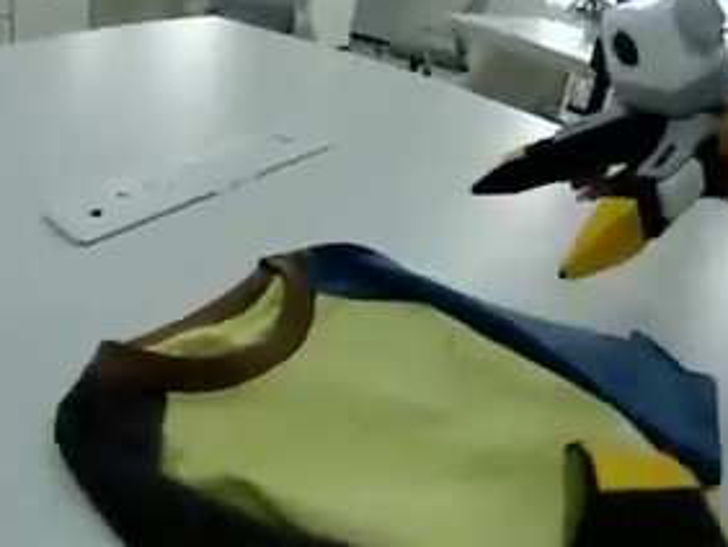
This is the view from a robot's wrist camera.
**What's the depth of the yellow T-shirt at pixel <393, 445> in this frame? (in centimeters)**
25.0 centimeters

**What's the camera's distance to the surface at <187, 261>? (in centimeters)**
33.8 centimeters

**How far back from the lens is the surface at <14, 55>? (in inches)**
25.7 inches

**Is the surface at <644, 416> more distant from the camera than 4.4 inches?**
yes

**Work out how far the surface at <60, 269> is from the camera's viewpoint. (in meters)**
0.299 meters

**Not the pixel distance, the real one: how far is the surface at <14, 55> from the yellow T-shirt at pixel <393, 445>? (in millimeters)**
788 millimeters

